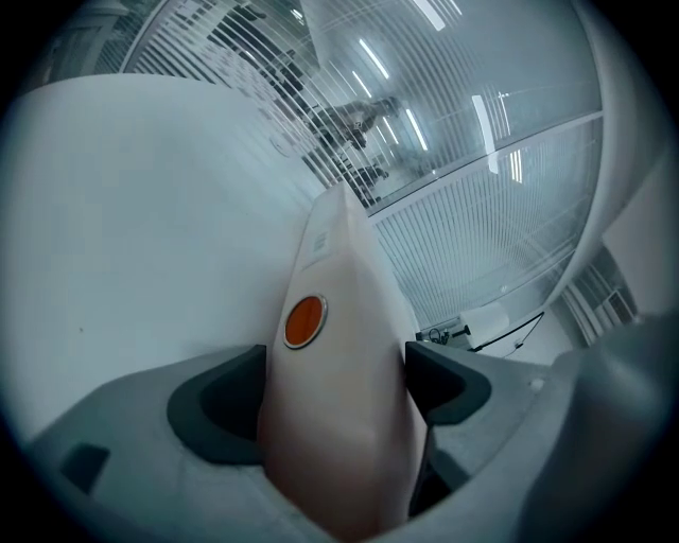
Is pixel (248,308) nearer than 2 in to the camera or not? Reply YES or NO.

NO

How far away from the viewer does pixel (197,290) sit?

about 2.9 in

Work out how far pixel (396,163) is from the camera's viewpoint.

about 16.2 in

From where the camera is, is pixel (297,174) the more distant one compared to pixel (390,243)? Reply YES or NO.

NO

What distance is pixel (223,198) from the camera at?

about 4.6 in

Say the depth of pixel (444,170).

about 15.8 in

